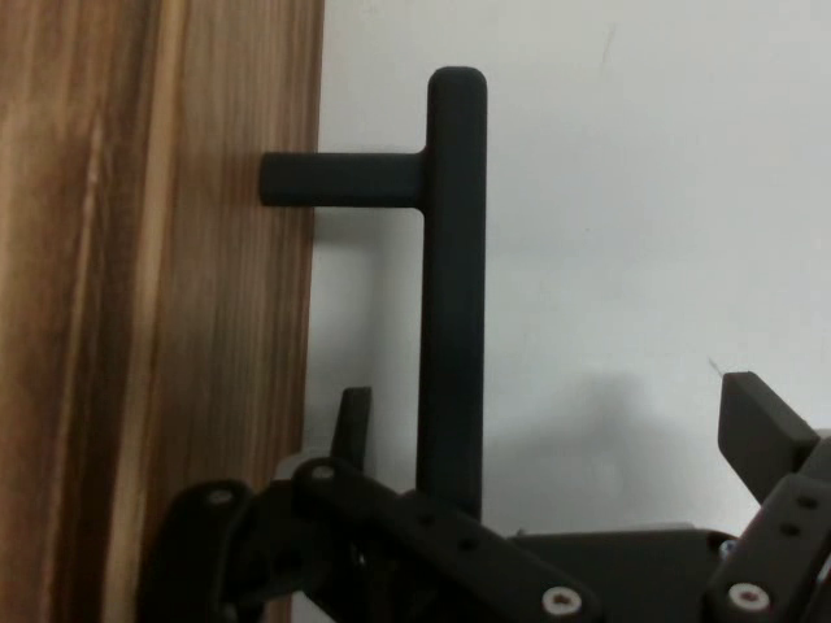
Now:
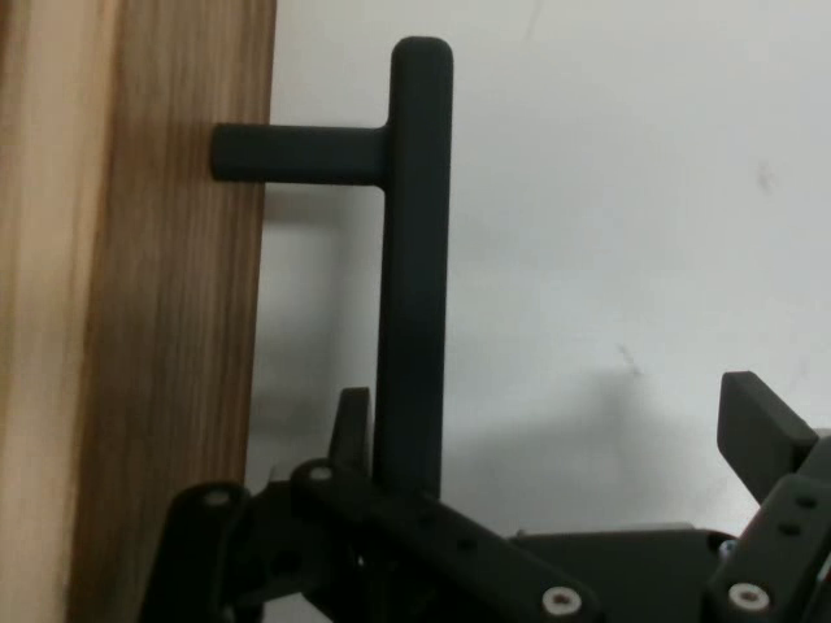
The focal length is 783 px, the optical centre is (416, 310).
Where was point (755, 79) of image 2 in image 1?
out of view
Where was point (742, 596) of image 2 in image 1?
on the gripper
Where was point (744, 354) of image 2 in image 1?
out of view
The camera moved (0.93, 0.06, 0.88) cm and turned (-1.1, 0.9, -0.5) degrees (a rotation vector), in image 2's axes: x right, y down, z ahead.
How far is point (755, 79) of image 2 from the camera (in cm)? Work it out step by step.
In image 1: out of view, so can't triangulate
Depth ~ 24.6 cm
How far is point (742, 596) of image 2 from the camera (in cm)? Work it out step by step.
In image 1: it moves with the camera, so can't triangulate
Depth ~ 9.3 cm
